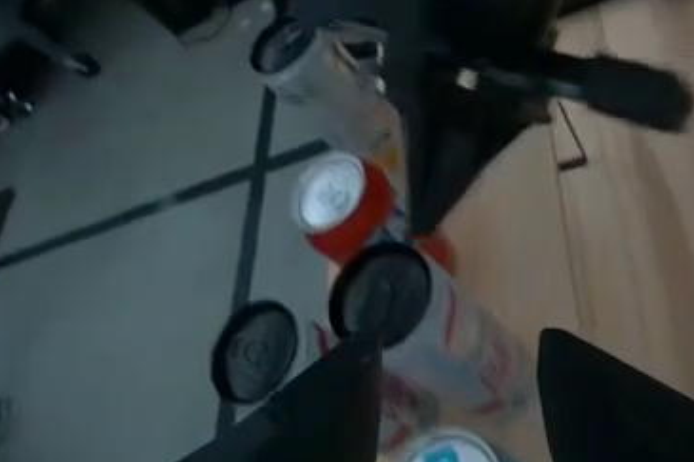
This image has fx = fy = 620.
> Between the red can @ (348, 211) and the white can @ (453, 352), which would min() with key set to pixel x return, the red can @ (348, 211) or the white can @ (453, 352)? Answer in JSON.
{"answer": "the red can"}
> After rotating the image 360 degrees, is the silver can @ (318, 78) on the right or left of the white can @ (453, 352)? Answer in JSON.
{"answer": "left"}
